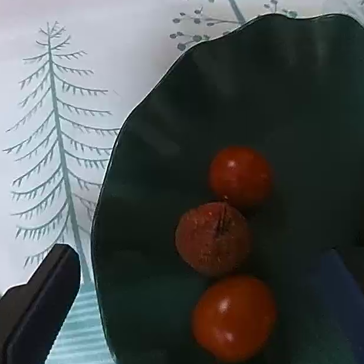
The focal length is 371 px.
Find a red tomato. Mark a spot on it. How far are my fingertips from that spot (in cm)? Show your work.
Where the fingertips would meet: pixel (196, 249), depth ≈ 13.1 cm
Red tomato: pixel (239, 174), depth ≈ 15.2 cm
Ahead = object depth - fingertip depth = 15.2 - 13.1 = 2.1 cm
Right of the fingertips ≈ 1.8 cm
Down from the fingertips ≈ -2.6 cm
Total distance = sqrt(ahead^2 + right^2 + down^2) = sqrt(2.1^2 + 1.8^2 + (-2.6)^2) = 3.8 cm
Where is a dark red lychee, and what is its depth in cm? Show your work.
Pixel: (213, 237)
Edges: (186, 212), (241, 264)
Apparent size = sqrt((241 - 186)^2 + (264 - 212)^2) = 76 px
Actual size ≈ 3.1 cm
Distance from the camera = focal length * actual size / apparent size = 371 * 3.1 / 76 = 15.1 cm
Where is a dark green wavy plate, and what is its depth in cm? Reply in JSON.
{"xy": [314, 83], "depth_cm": 18.8}
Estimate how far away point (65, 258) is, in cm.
10.2
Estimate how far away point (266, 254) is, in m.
0.16
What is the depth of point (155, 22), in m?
0.20
